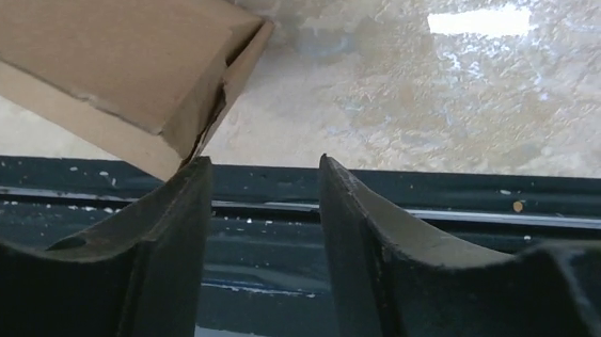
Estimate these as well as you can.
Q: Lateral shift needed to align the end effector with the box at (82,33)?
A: Left: 61 millimeters.
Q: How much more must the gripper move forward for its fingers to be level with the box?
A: 29 millimeters.
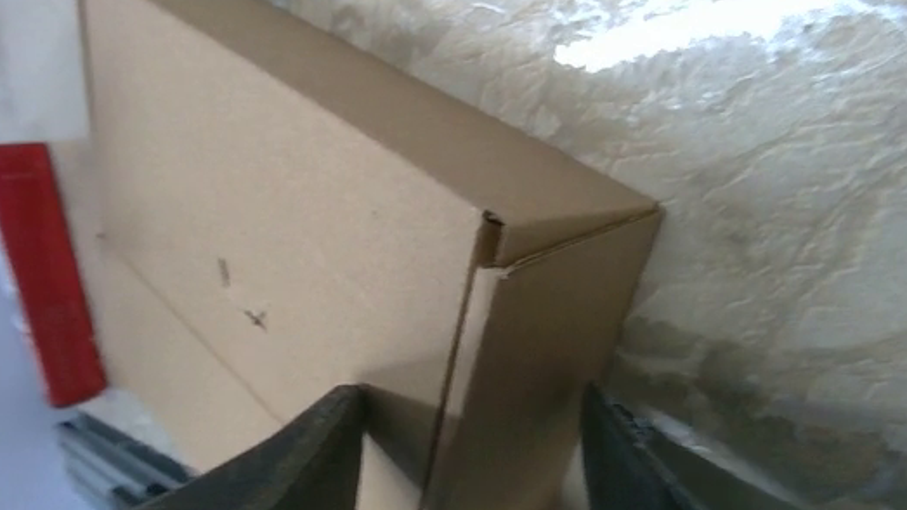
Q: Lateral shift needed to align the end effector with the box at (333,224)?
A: Left: 27 millimeters.
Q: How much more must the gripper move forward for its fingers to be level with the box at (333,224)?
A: 18 millimeters.
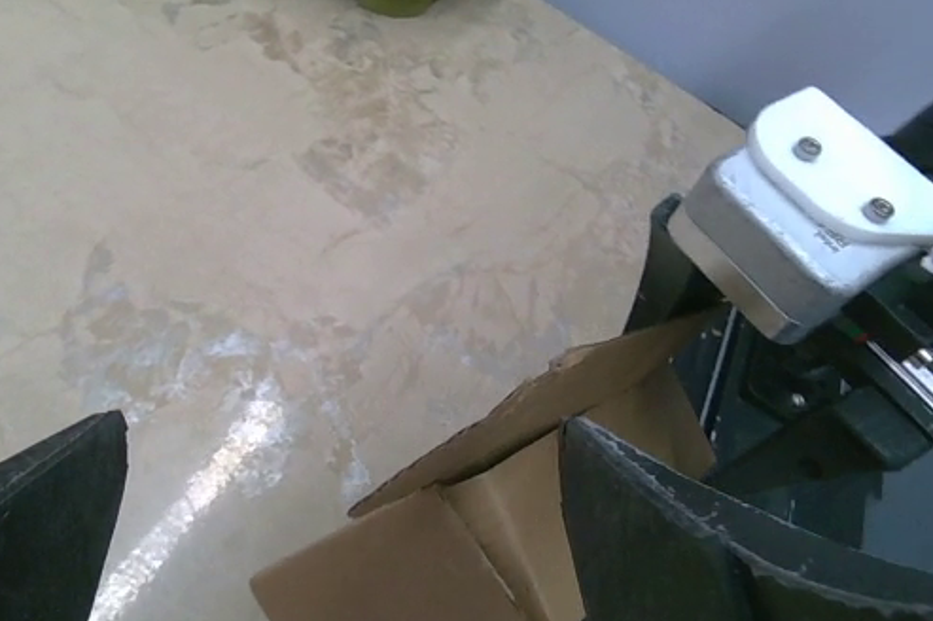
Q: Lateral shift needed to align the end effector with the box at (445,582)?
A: Right: 26 millimeters.
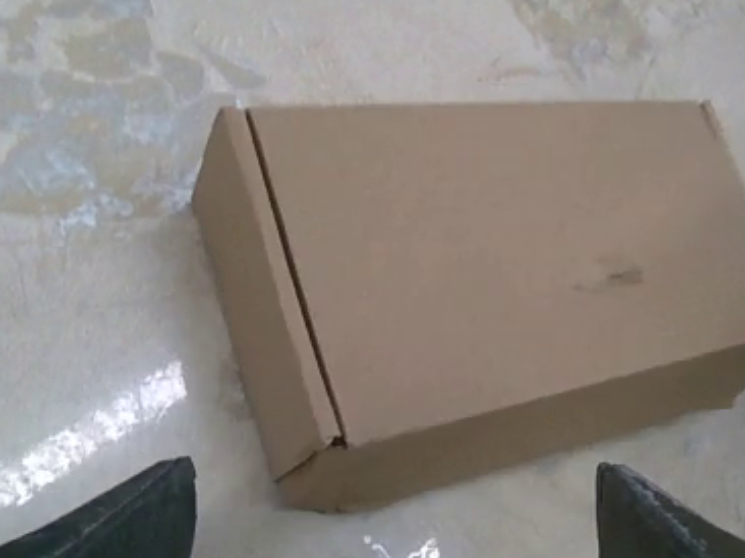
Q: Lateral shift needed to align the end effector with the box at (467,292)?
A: Right: 17 millimeters.
